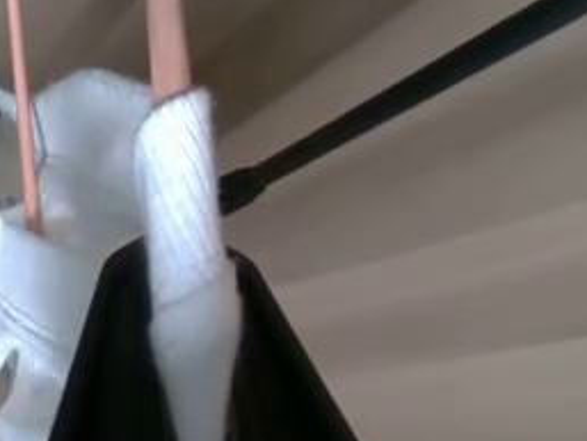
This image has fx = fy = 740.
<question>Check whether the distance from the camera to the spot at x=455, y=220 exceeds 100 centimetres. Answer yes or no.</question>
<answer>No.</answer>
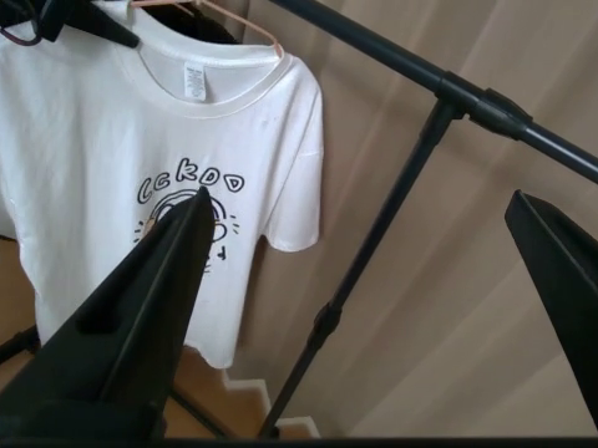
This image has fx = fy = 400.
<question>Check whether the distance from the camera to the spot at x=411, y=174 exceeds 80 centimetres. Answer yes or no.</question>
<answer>No.</answer>
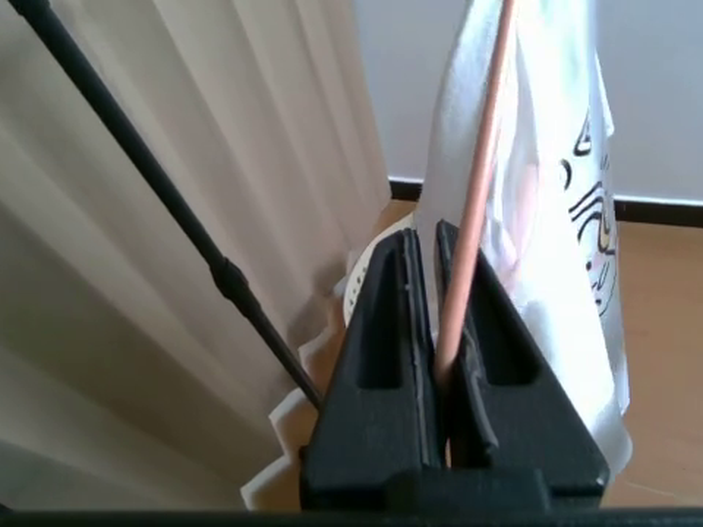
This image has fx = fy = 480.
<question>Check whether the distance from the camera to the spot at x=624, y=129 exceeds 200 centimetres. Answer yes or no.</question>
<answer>No.</answer>
